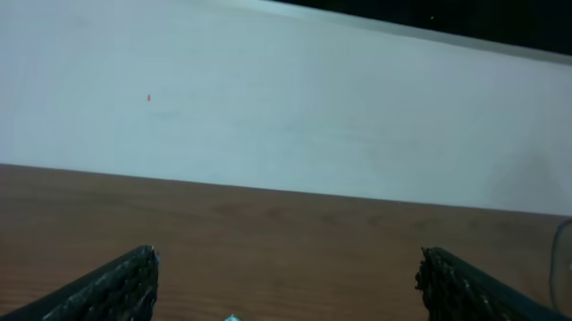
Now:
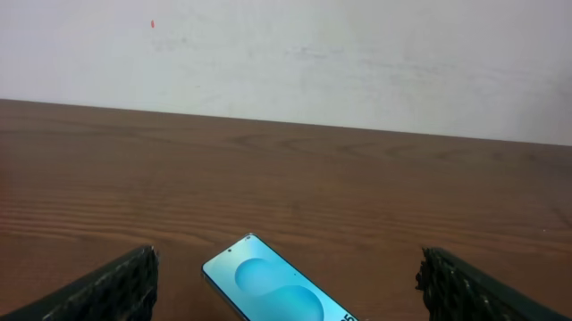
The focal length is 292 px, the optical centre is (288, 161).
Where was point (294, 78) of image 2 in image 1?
[279, 148]
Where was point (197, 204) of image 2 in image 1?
[178, 281]
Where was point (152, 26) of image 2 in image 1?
[148, 99]
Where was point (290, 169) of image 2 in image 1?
[273, 241]
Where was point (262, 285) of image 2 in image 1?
out of view
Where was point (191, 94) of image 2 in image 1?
[180, 161]
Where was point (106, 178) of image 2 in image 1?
[88, 252]
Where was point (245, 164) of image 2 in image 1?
[229, 235]
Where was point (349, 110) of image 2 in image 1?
[332, 178]
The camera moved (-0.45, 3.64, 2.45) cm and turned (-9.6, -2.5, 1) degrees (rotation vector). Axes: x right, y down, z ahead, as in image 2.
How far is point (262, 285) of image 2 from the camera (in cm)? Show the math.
In image 1: out of view, so can't triangulate
Estimated depth ≈ 26.6 cm
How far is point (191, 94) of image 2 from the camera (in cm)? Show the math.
In image 1: (180, 161)
Lens distortion: small
Without the rotation = (180, 161) rotated by (9.6, 2.5, -1) degrees = (193, 114)
Shift in y = 114 - 94 = 20 px
Pixels from centre = 114 - 161 = -47 px
Depth = (focal length · move down - pixels from centre · move ahead) / shift = (292 · 3.64 - (-47) · 2.45) / 20 = (1062.88 - (-115.15)) / 20 = 1178.03 / 20 = 58.9 cm
